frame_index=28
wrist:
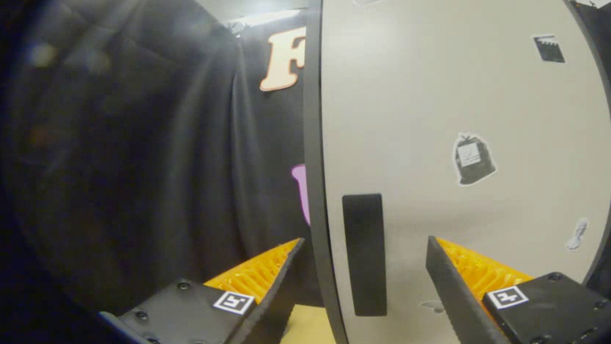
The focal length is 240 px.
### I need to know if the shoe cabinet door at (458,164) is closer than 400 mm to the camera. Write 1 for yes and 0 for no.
1

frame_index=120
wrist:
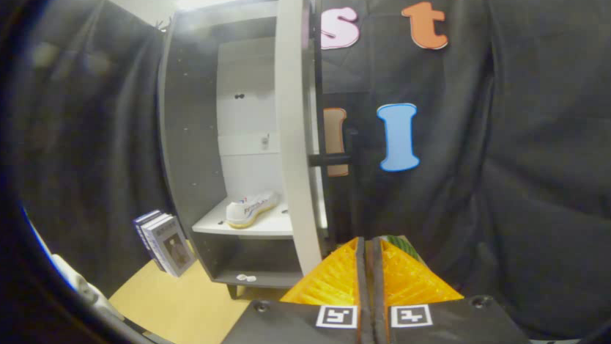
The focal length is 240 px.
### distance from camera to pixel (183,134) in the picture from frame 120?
599 mm

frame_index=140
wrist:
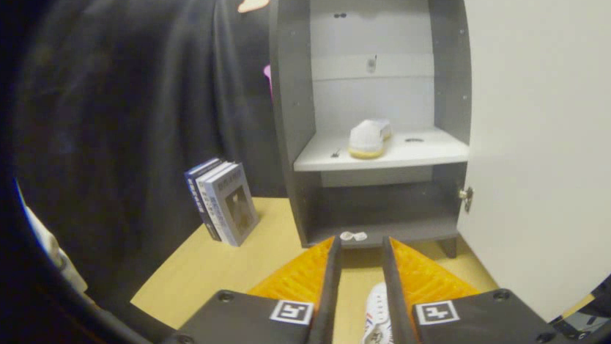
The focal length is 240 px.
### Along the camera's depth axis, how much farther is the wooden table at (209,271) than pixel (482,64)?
339 mm

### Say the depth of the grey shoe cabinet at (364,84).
611 mm

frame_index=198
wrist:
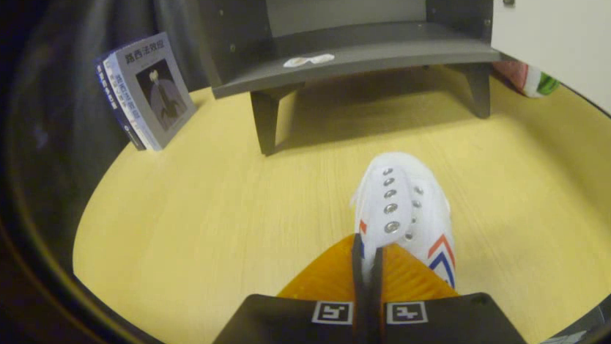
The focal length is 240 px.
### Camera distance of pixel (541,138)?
228 mm

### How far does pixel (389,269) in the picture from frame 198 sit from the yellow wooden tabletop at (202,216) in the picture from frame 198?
264 mm

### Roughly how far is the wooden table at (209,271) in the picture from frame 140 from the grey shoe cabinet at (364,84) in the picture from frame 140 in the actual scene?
758 mm

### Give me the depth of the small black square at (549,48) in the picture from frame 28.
121 mm

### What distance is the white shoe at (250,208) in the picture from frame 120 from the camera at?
616 mm

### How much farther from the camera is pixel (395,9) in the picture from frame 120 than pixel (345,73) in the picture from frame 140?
111 mm

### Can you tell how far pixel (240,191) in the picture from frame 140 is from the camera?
738 mm

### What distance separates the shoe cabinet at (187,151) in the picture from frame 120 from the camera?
624 mm

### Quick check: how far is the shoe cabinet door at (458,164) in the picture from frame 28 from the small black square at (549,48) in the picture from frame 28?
201 mm

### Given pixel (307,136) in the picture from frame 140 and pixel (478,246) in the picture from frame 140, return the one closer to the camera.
pixel (478,246) in the picture from frame 140

